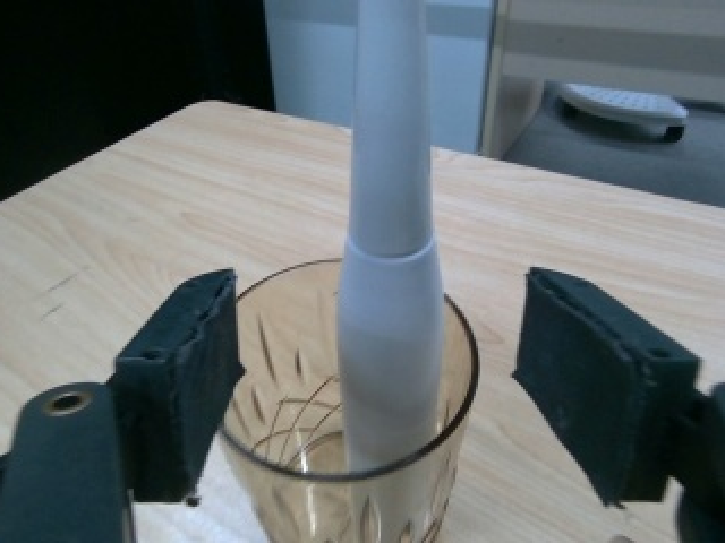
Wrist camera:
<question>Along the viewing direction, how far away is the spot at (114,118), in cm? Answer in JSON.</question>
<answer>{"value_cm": 119.6}</answer>
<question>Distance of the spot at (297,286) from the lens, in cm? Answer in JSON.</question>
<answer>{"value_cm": 16.6}</answer>
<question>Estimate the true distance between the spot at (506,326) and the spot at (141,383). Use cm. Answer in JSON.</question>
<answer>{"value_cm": 23.5}</answer>
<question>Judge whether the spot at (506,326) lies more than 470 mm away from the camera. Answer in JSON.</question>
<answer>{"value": false}</answer>
